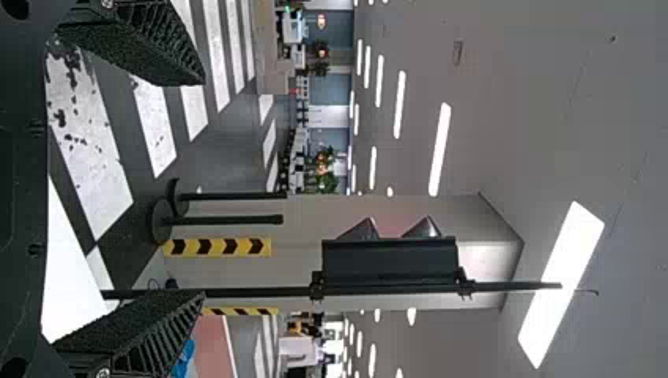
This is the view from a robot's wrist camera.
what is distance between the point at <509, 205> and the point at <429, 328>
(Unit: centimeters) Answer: 242.2 cm.
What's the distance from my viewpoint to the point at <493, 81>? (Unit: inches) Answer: 118.7 in.
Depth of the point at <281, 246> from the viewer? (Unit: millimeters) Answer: 2543 mm.
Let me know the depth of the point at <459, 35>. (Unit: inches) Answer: 147.8 in.
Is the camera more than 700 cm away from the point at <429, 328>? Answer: No.
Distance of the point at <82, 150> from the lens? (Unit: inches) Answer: 65.0 in.
